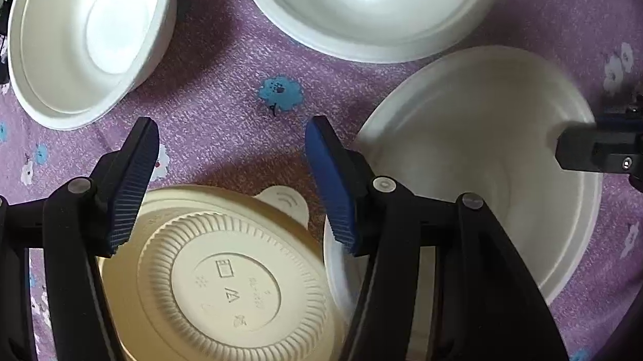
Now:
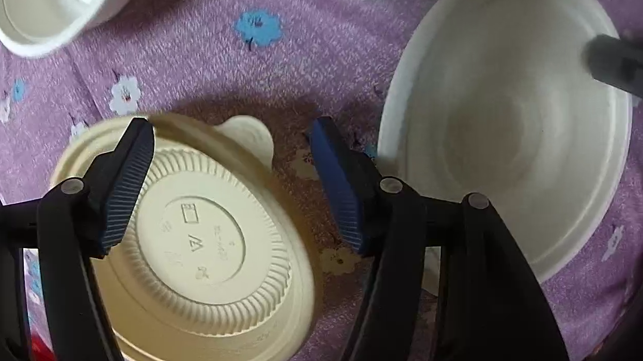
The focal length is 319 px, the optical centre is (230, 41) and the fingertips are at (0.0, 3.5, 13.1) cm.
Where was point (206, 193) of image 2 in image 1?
[240, 249]
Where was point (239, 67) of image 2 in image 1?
[265, 131]
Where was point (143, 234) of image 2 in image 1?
[178, 290]
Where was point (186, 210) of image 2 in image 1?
[221, 266]
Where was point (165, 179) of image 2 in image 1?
[198, 238]
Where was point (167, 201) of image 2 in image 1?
[201, 259]
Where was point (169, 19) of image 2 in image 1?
[193, 88]
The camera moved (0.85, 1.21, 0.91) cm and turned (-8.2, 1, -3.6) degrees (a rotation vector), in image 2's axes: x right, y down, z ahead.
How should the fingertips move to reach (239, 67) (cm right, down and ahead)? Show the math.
In image 1: (265, 131)
Lens distortion: too large to triangulate
Depth ≈ 15.9 cm
Right of the camera = (x − centre x) × depth ÷ focal length = (239 − 230) × 15.9 ÷ 319 = 0.4 cm
Down from the camera = (y − centre y) × depth ÷ focal length = (67 − 41) × 15.9 ÷ 319 = 1.3 cm
From the fingertips = (right, down, depth) − fingertips = (0.4, 1.3, 15.9) − (0.0, 3.5, 13.1) = (0.4, -2.2, 2.8) cm
If I closed now, would that point be between the fingertips? no
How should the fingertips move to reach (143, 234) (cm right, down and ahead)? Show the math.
In image 1: (178, 290)
Lens distortion: large, but it has little effect on this depth
Corrected for the turn = (178, 290) rotated by (8.2, -1, 3.6) degrees = (164, 221)
Parallax in x = 164 − 143 = 21 px
Pixels from centre = 164 − 230 = -66 px
Depth = (focal length × move right − pixels from centre × move ahead) ÷ parallax = (319 × 0.85 − (-66) × 0.91) ÷ 21 = (271.15 − (-60.06)) ÷ 21 = 331.21 ÷ 21 = 15.8 cm
Right of the camera ≈ -5.2 cm
Down from the camera ≈ 11.4 cm
From the fingertips = (right, down, depth) − fingertips = (-5.2, 11.4, 15.8) − (0.0, 3.5, 13.1) = (-5.2, 7.9, 2.7) cm
If I closed now, would that point be between the fingertips? no
